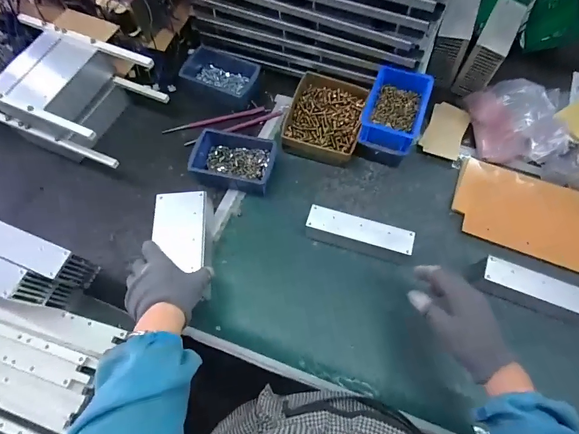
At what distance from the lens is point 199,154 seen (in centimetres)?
63.9

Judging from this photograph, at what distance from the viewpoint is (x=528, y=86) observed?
1.974 ft

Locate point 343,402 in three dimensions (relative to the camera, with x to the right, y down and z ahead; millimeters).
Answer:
(66, 224, 414)

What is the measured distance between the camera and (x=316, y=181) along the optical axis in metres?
0.646

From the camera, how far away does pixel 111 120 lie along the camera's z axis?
2.324 feet

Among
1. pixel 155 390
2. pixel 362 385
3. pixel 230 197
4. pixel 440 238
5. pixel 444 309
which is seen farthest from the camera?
pixel 230 197

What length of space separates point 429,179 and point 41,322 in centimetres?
68.9

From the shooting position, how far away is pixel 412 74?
0.613m

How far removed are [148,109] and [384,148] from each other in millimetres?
500

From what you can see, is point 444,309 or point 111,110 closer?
point 444,309

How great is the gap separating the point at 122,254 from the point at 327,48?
0.535 m

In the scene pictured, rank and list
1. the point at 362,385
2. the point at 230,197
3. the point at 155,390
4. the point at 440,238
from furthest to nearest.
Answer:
the point at 230,197, the point at 440,238, the point at 362,385, the point at 155,390

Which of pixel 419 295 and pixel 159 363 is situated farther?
pixel 419 295

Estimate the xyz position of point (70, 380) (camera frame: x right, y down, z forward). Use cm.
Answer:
(-30.7, 23.0, 50.0)

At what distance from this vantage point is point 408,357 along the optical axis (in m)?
0.547

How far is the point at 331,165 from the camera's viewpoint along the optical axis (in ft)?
2.160

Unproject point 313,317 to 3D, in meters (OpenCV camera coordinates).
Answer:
(0.043, 0.177, 0.603)

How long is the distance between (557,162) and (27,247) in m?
0.870

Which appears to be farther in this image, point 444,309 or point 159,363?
point 444,309

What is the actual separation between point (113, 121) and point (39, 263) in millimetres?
355

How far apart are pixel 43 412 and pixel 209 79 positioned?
2.128 ft

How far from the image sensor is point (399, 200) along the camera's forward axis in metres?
0.631

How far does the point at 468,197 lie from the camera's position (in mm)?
608
